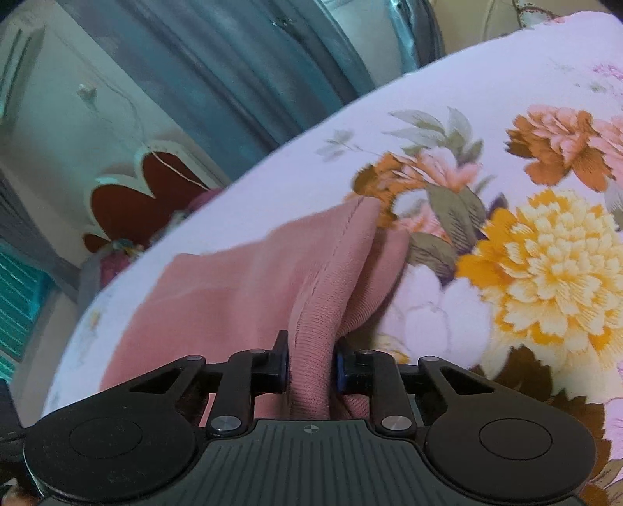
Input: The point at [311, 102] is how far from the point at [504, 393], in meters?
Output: 1.237 m
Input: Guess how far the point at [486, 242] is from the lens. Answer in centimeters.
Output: 15.7 cm
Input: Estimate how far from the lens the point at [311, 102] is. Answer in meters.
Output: 1.058 m
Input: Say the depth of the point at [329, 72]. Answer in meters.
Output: 0.931 m
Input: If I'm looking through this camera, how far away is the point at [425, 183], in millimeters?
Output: 216 mm
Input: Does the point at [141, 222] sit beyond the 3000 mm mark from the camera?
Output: No
